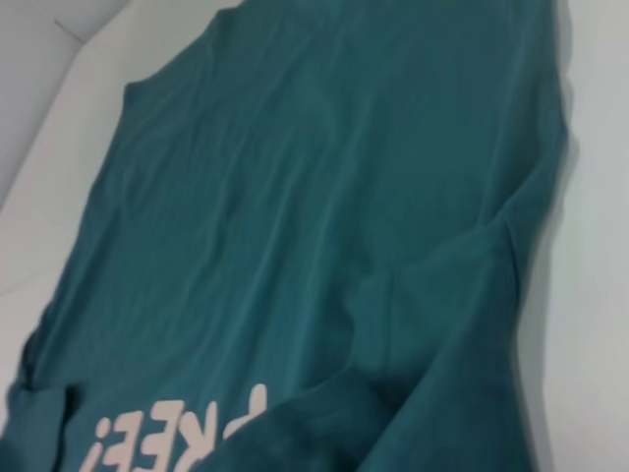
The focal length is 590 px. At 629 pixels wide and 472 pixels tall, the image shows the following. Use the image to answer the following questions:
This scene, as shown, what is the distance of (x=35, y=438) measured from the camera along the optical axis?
45.8cm

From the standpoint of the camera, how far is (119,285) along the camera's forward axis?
51.2 centimetres

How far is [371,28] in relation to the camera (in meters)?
0.44

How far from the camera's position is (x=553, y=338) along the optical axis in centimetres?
22.8

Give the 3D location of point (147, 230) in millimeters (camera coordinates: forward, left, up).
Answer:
(530, 153, 7)

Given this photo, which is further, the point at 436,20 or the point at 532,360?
the point at 436,20

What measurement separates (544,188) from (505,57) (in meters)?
0.10

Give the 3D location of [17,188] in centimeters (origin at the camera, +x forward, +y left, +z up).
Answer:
(95.0, 47.9, 8.0)

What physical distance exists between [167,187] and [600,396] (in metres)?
0.43

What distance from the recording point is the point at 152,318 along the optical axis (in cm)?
44.5

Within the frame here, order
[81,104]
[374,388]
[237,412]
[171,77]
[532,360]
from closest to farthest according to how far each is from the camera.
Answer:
1. [532,360]
2. [374,388]
3. [237,412]
4. [171,77]
5. [81,104]

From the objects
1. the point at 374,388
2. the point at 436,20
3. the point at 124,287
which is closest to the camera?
the point at 374,388

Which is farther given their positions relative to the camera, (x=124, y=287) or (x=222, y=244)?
(x=124, y=287)

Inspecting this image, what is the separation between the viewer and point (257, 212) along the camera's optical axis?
1.372 feet

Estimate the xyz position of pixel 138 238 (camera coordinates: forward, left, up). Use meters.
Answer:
(0.534, 0.163, 0.000)

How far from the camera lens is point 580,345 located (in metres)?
0.22

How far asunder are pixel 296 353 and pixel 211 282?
0.12 m

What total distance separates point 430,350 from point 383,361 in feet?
0.09

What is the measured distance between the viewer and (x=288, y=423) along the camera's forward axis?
0.905 feet

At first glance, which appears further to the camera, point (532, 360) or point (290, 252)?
point (290, 252)

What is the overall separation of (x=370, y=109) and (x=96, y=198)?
0.38 meters

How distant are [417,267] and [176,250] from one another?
24.8cm

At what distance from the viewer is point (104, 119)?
0.80 meters
